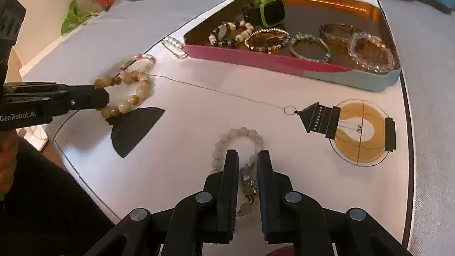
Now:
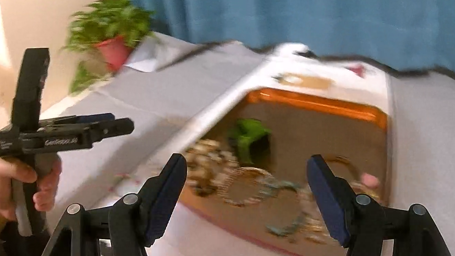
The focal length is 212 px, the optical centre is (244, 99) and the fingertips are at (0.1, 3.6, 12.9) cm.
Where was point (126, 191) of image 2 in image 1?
[141, 66]
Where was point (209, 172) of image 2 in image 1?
[230, 34]
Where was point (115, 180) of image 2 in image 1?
[127, 63]
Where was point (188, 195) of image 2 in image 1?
[212, 52]
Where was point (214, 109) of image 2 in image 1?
[220, 4]
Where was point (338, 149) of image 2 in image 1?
[342, 23]
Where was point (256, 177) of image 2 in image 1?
[276, 35]
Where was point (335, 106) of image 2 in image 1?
[333, 2]
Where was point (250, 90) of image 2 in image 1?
out of view
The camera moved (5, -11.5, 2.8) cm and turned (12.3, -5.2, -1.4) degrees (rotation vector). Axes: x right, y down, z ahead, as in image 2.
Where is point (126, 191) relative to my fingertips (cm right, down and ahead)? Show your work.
Match in image 1: (141, 66)
Lens distortion: too large to triangulate
Depth by eye ≈ 23.4 cm
Right of the camera ≈ -16.0 cm
Down from the camera ≈ 12.3 cm
From the fingertips = (right, down, depth) - fingertips = (-16.0, 12.3, 23.4) - (0.1, 3.6, 12.9) = (-16.1, 8.7, 10.5) cm
Would closing now pinch that exact spot? no
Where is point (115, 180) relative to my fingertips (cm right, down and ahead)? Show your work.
Match in image 1: (127, 63)
Lens distortion: too large to triangulate
Depth by eye ≈ 25.1 cm
Right of the camera ≈ -18.9 cm
Down from the camera ≈ 11.8 cm
From the fingertips = (right, down, depth) - fingertips = (-18.9, 11.8, 25.1) - (0.1, 3.6, 12.9) = (-19.0, 8.2, 12.2) cm
Would closing now pinch that exact spot? no
